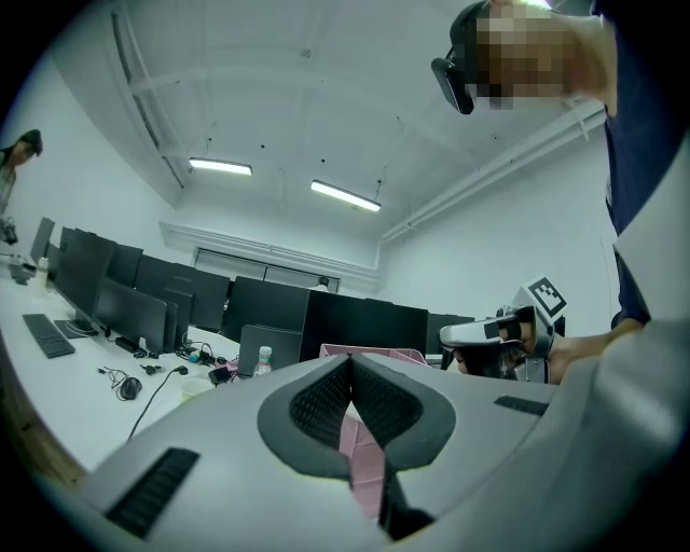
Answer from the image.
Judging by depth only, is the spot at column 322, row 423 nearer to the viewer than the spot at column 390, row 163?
yes
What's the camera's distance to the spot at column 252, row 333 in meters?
The spot at column 252, row 333 appears at a camera distance of 0.58 m.
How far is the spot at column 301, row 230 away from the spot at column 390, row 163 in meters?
The real-world distance between the spot at column 301, row 230 and the spot at column 390, row 163 is approximately 2.18 m.
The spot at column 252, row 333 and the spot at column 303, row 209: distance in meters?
Going straight from the spot at column 252, row 333 to the spot at column 303, row 209 covers 3.36 m.
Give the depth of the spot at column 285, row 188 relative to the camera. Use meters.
The z-distance from the camera to the spot at column 285, row 188 is 2.93 m.
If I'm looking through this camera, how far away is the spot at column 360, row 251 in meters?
The camera is separated from the spot at column 360, row 251 by 3.80 m.
